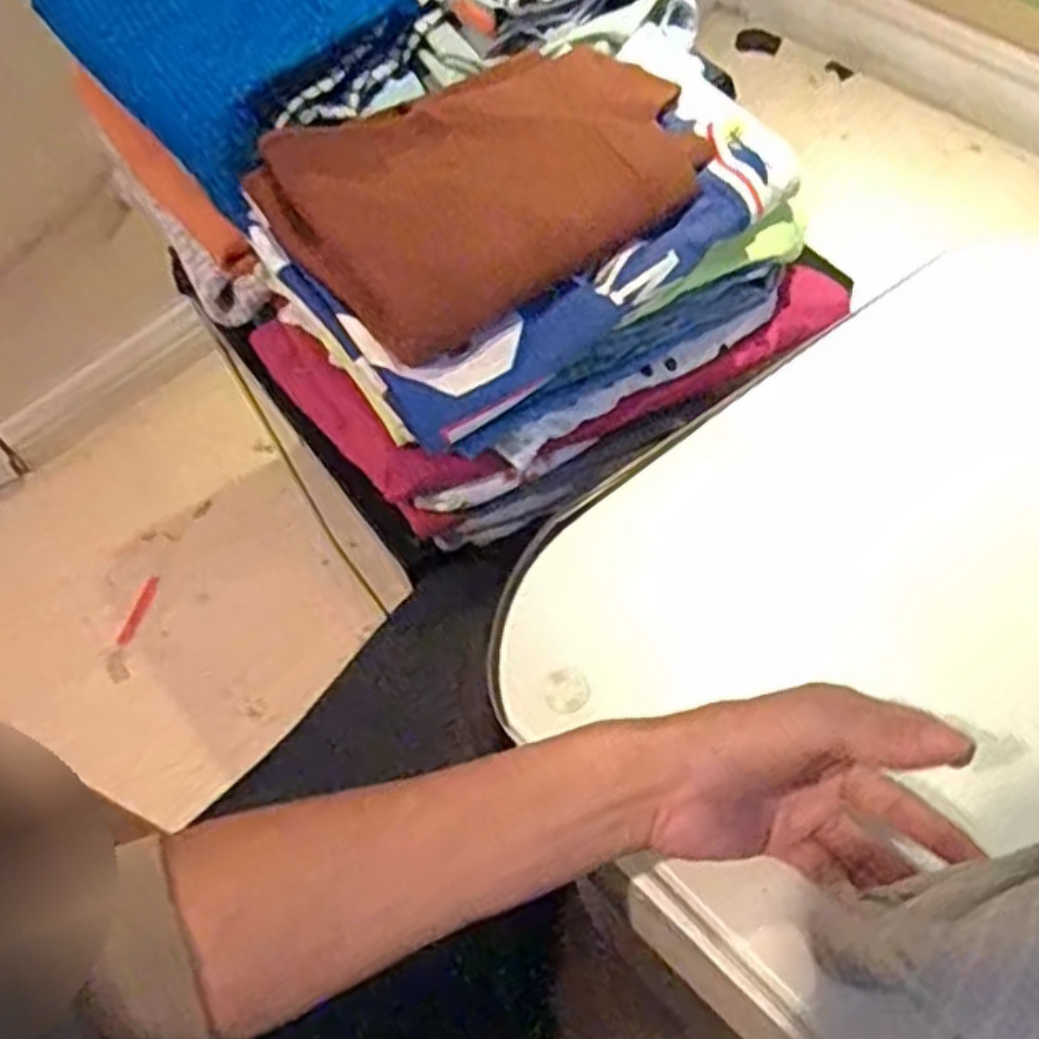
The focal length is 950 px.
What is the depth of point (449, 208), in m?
0.52
